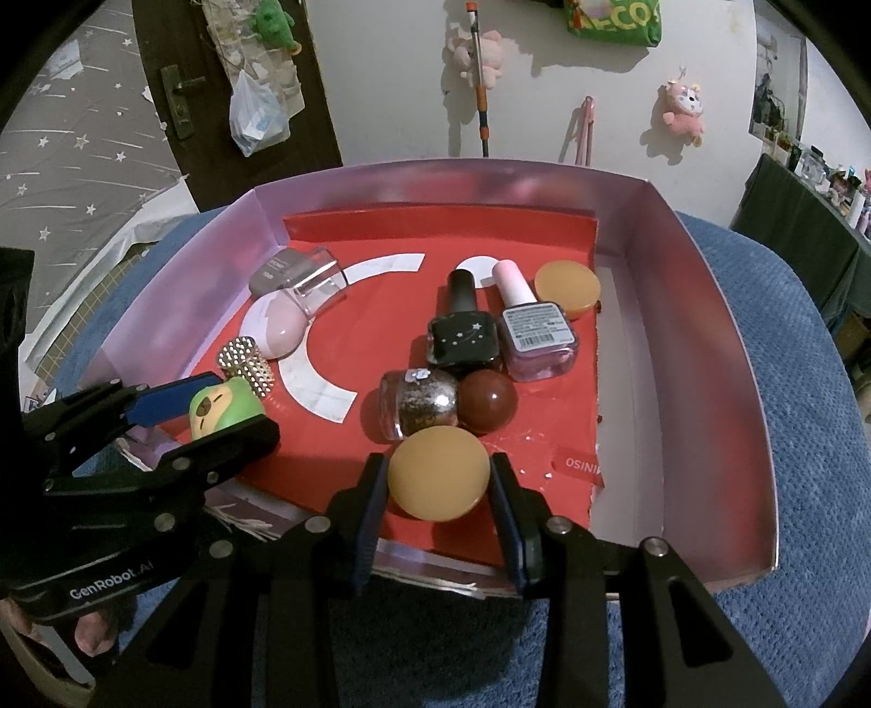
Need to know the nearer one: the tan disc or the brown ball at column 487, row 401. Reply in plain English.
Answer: The brown ball sits closer.
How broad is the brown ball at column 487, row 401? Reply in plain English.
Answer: Roughly 25 mm.
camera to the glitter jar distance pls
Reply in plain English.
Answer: It's about 132 mm away.
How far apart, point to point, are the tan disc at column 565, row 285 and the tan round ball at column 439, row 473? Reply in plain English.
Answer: The distance is about 122 mm.
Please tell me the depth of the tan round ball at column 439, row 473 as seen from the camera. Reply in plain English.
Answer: About 114 mm from the camera.
